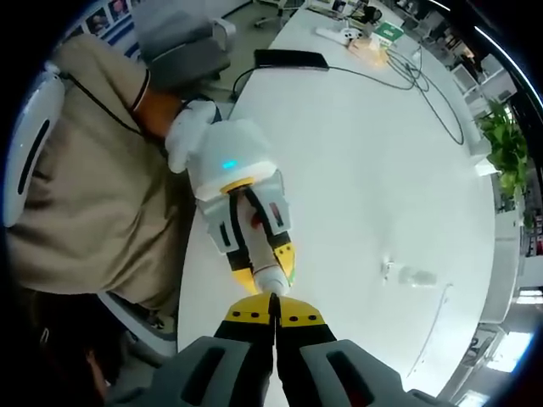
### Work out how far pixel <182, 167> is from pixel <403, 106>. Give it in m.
0.516

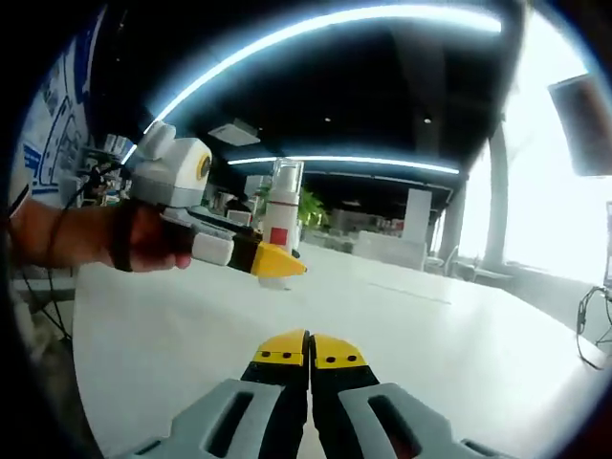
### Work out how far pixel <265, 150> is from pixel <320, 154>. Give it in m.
1.289

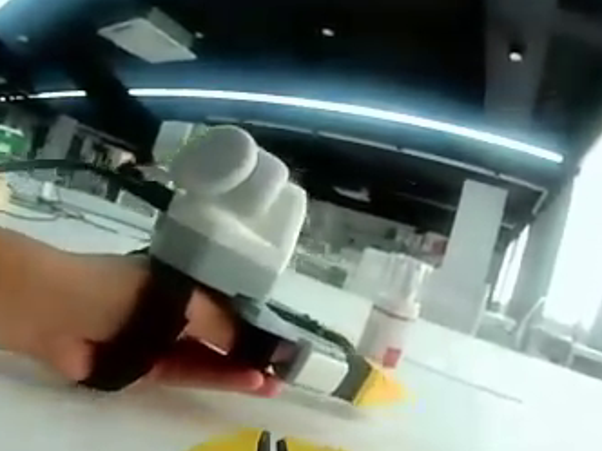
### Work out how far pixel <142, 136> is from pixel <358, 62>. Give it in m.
2.964

